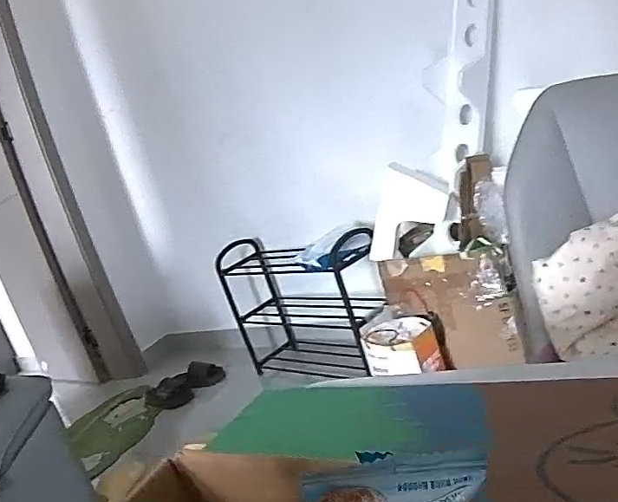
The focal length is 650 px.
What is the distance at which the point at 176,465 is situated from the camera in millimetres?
303

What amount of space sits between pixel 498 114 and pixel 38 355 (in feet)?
8.964

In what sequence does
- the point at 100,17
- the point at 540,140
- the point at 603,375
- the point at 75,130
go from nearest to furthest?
1. the point at 603,375
2. the point at 540,140
3. the point at 100,17
4. the point at 75,130

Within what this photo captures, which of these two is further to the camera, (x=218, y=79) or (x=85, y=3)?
(x=85, y=3)

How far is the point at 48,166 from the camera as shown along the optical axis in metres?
2.725

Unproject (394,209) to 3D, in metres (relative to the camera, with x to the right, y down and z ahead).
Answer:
(0.243, -0.121, 1.848)

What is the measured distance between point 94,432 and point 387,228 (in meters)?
1.508

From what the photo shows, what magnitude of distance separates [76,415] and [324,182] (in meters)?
1.536

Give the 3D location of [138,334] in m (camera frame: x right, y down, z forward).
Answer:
(-0.823, 0.376, 3.026)

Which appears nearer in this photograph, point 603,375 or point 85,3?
point 603,375

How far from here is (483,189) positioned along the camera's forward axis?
5.792 feet

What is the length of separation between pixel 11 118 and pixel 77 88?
0.340 m

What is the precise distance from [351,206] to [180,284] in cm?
100.1

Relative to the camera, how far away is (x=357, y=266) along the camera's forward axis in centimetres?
209.6

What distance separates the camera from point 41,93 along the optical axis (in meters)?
2.715

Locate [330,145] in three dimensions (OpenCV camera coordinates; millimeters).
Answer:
(70, -367, 2224)

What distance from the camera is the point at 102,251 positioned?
115.05 inches

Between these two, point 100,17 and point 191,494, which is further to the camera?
point 100,17

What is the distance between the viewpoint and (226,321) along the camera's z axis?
282.2cm

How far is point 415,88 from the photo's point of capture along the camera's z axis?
198.2 centimetres

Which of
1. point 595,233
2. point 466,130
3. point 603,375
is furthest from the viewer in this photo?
point 466,130

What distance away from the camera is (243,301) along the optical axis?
2.678 m

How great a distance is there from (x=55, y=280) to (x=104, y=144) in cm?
68.6
